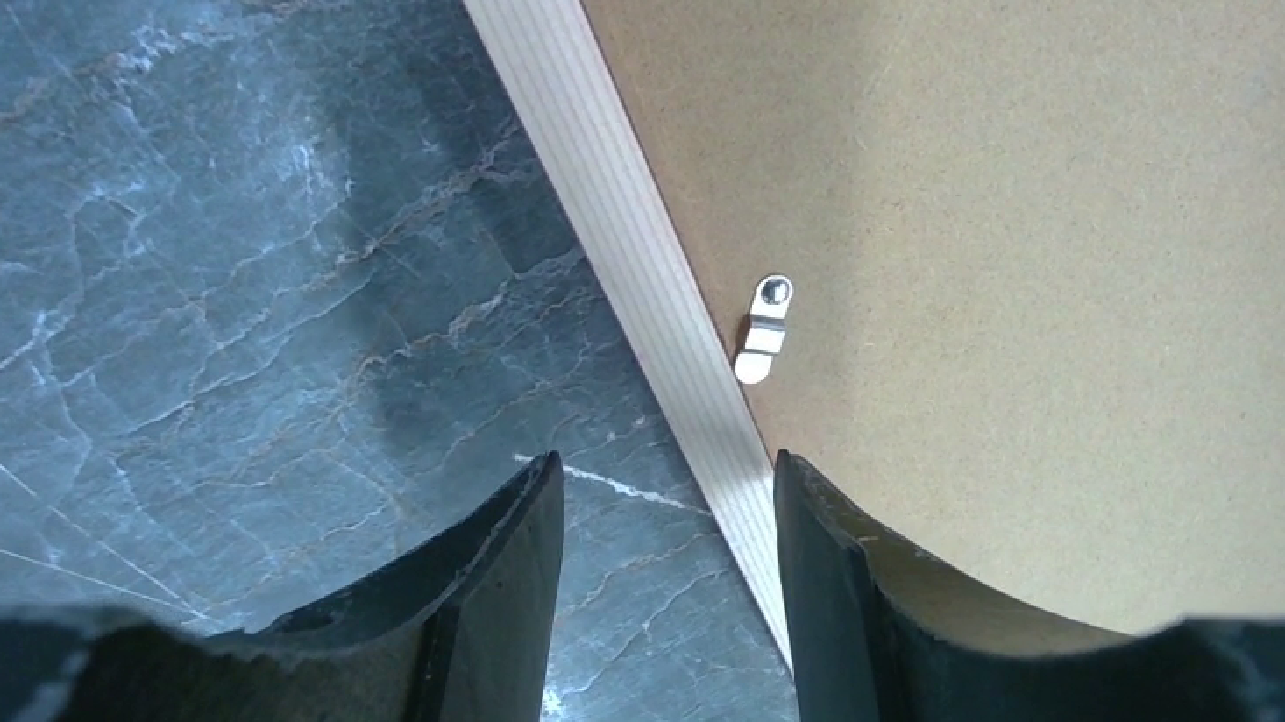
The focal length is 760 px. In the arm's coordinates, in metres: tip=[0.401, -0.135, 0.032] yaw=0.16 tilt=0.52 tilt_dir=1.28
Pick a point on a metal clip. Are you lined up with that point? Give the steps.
Metal clip: at (773, 291)
Going straight down, the gripper lands at: (647, 423)
Gap right in the picture ≈ 0.024 m
Gap up in the picture ≈ 0.032 m
Picture right, in the arm's axes = (cos(yaw), sin(yaw)) = (cos(0.16), sin(0.16)) = (0.987, 0.159)
Picture up, in the arm's axes = (-sin(yaw), cos(yaw)) = (-0.159, 0.987)
Move = gap right · picture right + gap up · picture up = 0.024 · (0.987, 0.159) + 0.032 · (-0.159, 0.987) = (0.019, 0.035) m
New position = tip + move = (0.401, -0.135) + (0.019, 0.035) = (0.420, -0.100) m
Distance to move = √(0.019² + 0.035²) = 0.040 m
Lined up (within 0.02 m)? 0.040 ≥ 0.02, so no
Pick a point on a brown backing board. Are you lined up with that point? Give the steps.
Brown backing board: at (1057, 160)
Going straight down, the gripper lands at: (647, 423)
Gap right in the picture ≈ 0.085 m
Gap up in the picture ≈ 0.055 m
Picture right, in the arm's axes = (cos(yaw), sin(yaw)) = (cos(0.16), sin(0.16)) = (0.987, 0.159)
Picture up, in the arm's axes = (-sin(yaw), cos(yaw)) = (-0.159, 0.987)
Move = gap right · picture right + gap up · picture up = 0.085 · (0.987, 0.159) + 0.055 · (-0.159, 0.987) = (0.075, 0.068) m
New position = tip + move = (0.401, -0.135) + (0.075, 0.068) = (0.476, -0.067) m
Distance to move = √(0.075² + 0.068²) = 0.101 m
Lined up (within 0.02 m)? 0.101 ≥ 0.02, so no
